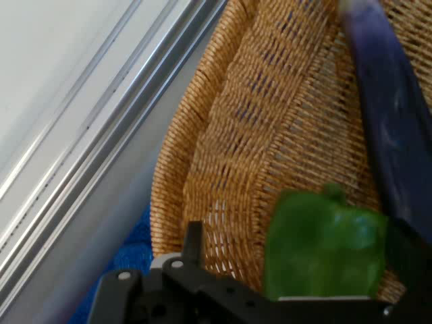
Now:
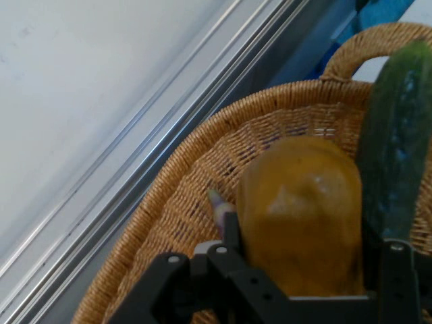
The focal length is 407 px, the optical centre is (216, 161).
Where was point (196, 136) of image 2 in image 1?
out of view
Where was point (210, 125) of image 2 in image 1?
out of view
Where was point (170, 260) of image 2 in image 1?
on the gripper
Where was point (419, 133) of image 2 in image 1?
out of view
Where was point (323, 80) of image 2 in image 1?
out of view
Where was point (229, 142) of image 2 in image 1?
out of view
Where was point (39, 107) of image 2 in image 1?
out of view
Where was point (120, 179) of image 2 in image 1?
[172, 19]
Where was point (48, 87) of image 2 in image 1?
out of view
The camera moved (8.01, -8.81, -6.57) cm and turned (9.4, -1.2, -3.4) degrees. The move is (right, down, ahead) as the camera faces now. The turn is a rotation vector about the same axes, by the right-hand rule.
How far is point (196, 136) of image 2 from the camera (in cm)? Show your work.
Same point in image 1: out of view, so can't triangulate
Depth by eye ≈ 33.1 cm
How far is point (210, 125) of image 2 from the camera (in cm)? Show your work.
Same point in image 1: out of view, so can't triangulate
Depth by eye ≈ 33.1 cm
